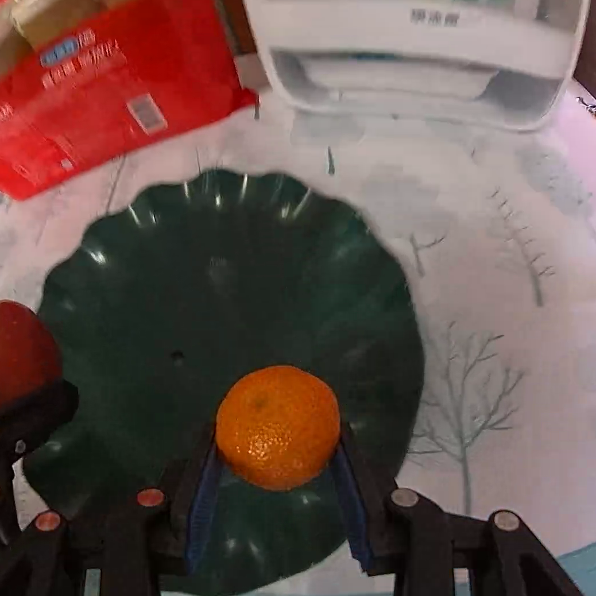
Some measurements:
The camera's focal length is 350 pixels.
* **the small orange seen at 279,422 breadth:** 4 centimetres.
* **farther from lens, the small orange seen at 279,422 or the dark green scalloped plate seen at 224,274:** The dark green scalloped plate.
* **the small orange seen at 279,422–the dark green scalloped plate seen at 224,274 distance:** 12 centimetres.
